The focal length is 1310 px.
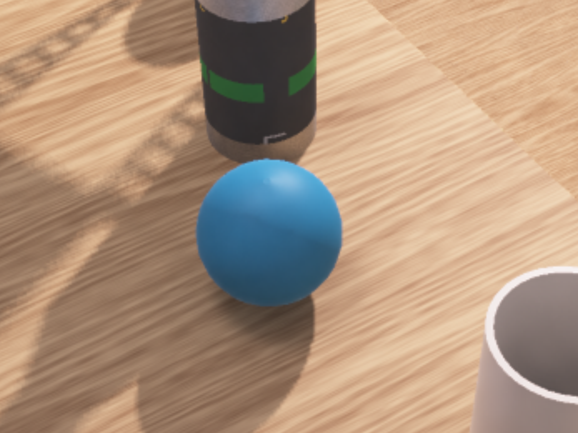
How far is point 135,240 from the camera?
640mm

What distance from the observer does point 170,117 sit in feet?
2.298

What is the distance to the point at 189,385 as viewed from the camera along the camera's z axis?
0.579m

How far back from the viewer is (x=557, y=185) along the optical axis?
2.163 feet

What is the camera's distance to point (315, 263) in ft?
1.881
